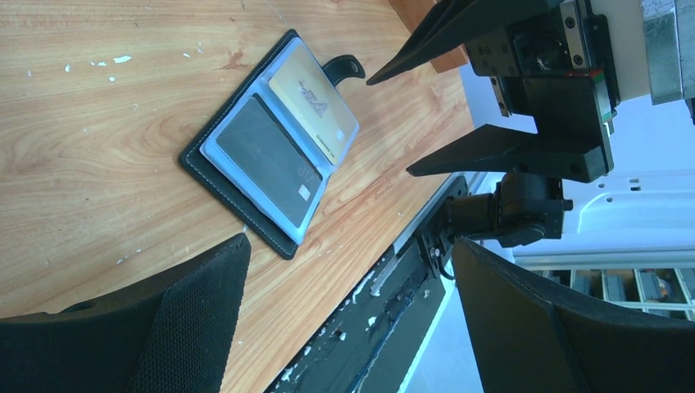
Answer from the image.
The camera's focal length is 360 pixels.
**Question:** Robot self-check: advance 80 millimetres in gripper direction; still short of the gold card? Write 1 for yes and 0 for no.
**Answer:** 1

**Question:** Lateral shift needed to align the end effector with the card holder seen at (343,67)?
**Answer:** 12 millimetres to the left

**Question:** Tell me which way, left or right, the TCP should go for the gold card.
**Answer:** left

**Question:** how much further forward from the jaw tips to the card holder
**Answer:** ~206 millimetres

